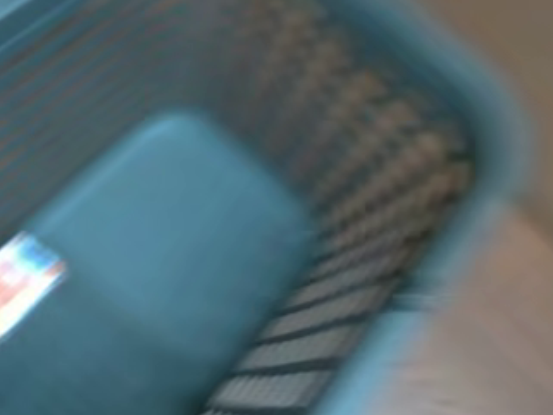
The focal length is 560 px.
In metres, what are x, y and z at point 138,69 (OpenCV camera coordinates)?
(-0.118, -0.118, 0.476)

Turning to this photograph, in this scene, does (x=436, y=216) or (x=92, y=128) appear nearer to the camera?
(x=436, y=216)

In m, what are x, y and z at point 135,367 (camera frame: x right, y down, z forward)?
(-0.124, 0.141, 0.486)

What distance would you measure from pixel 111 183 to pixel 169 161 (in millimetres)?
63

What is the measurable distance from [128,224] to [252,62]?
0.190 metres

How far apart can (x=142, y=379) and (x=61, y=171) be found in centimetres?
19.5

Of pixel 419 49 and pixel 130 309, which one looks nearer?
pixel 419 49

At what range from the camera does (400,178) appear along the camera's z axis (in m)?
0.447

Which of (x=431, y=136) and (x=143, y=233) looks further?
(x=143, y=233)

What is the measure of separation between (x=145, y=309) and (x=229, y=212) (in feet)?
0.417

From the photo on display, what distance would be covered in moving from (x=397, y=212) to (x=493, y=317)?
0.272m

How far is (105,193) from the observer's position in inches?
21.00

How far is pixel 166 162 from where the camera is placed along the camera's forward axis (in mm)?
562

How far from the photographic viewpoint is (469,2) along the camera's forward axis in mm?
595

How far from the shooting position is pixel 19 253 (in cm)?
48.7

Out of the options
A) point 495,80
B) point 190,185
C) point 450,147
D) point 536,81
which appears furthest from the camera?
point 536,81

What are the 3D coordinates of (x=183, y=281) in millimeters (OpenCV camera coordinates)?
(-88, 70, 524)

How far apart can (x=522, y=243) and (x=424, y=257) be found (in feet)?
1.365

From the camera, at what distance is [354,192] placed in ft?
1.690

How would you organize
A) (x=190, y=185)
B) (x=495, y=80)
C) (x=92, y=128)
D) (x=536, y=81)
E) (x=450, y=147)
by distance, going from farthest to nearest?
(x=536, y=81) > (x=190, y=185) > (x=92, y=128) > (x=450, y=147) > (x=495, y=80)

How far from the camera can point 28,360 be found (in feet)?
1.518

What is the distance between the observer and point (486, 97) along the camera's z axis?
1.166 feet

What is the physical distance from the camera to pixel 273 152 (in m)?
0.570
